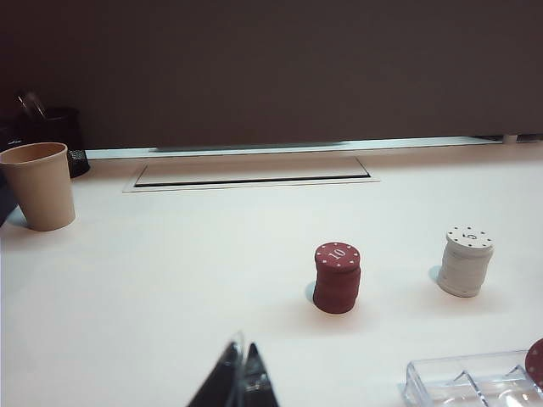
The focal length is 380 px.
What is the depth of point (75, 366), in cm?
29.5
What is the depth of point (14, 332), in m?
0.33
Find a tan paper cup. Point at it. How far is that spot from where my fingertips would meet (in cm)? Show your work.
Where the fingertips would meet: pixel (241, 358), depth ≈ 9.5 cm
Tan paper cup: pixel (35, 169), depth ≈ 44.2 cm
Ahead = object depth − fingertip depth = 44.2 − 9.5 = 34.7 cm
Right of the fingertips ≈ -26.9 cm
Down from the fingertips ≈ -7.8 cm
Straight-line distance = √(ahead² + right² + down²) = √(34.7² + (-26.9)² + (-7.8)²) = 44.6 cm
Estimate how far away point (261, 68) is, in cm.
64.6
